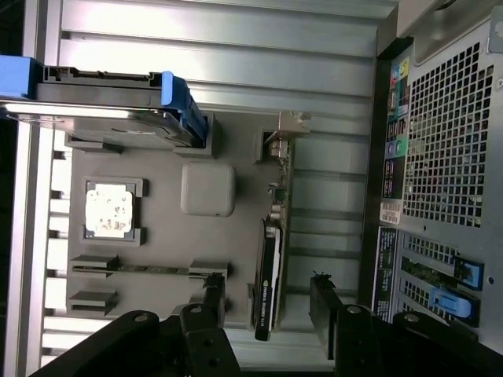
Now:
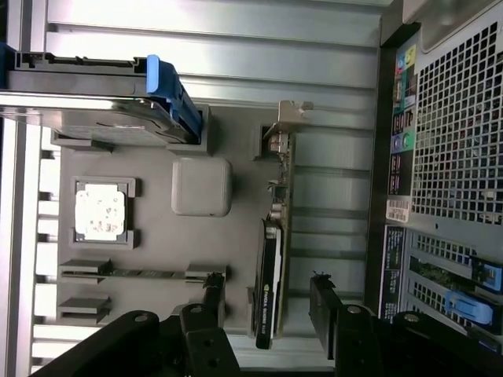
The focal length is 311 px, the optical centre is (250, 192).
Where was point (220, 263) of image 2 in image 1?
[222, 260]
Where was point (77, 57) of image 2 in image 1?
[98, 71]
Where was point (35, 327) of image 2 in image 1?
[46, 319]
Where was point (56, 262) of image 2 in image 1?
[66, 257]
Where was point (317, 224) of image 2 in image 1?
[315, 224]
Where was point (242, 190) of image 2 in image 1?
[244, 192]
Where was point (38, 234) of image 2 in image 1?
[49, 230]
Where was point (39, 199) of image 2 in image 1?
[51, 197]
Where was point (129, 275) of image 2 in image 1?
[136, 270]
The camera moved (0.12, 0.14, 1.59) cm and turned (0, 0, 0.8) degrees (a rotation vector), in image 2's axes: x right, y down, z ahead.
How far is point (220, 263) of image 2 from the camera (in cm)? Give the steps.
Same point in image 1: (222, 260)
Lens distortion: small
With the camera's turn undone = (222, 260) rotated by (0, 0, -0.8) degrees = (223, 260)
Shift in x = 223 - 220 = 3 px, too small to triangulate
Depth ~ 29.3 cm
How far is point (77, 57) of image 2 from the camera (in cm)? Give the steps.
Same point in image 1: (98, 71)
Lens distortion: small
With the camera's turn undone = (98, 71) rotated by (0, 0, -0.8) degrees = (96, 73)
Shift in x = 96 - 77 = 19 px
Pixels from centre = 96 - 250 = -154 px
Depth = (focal length * move right - pixels from centre * move ahead) / shift = (311 * 0.12 - (-154) * 1.59) / 19 = (37.32 - (-244.86)) / 19 = 282.18 / 19 = 14.9 cm
